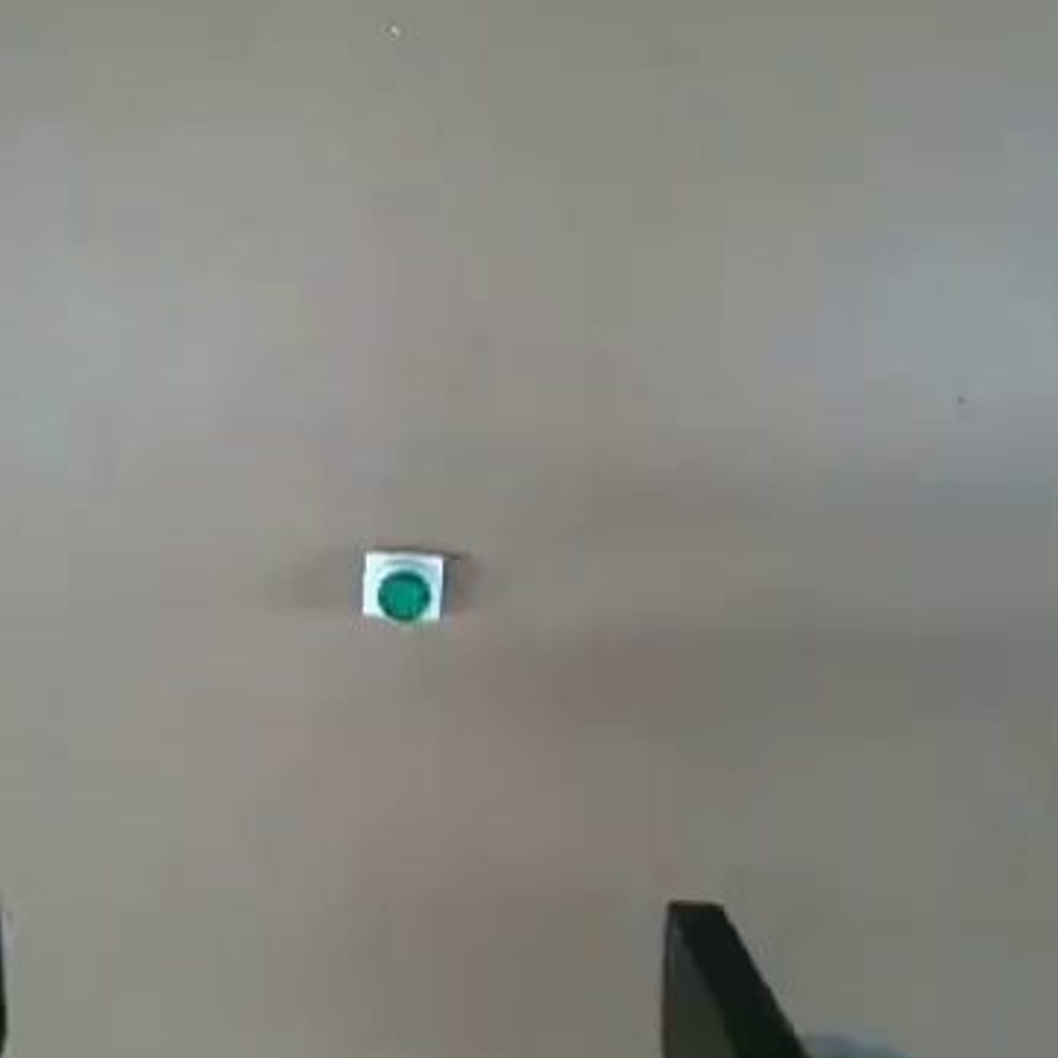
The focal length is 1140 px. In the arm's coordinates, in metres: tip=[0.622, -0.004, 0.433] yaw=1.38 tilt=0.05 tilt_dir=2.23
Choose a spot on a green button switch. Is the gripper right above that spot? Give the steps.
Green button switch: at (405, 596)
Going straight down, the gripper lands at: (372, 587)
Gap right in the picture ≈ 0.015 m
Gap up in the picture ≈ -0.003 m
Picture right, in the arm's axes = (cos(yaw), sin(yaw)) = (cos(1.38), sin(1.38)) = (0.190, 0.982)
Picture up, in the arm's axes = (-sin(yaw), cos(yaw)) = (-0.982, 0.190)
Move = gap right × picture right + gap up × picture up = 0.015 × (0.190, 0.982) + (-0.003) × (-0.982, 0.190) = (0.006, 0.014) m
Goal = tip + move = (0.622, -0.004) + (0.006, 0.014) = (0.628, 0.010) m
Distance to move = √(0.006² + 0.014²) = 0.015 m
Lined up (within 0.02 m)? 0.015 < 0.02, so yes
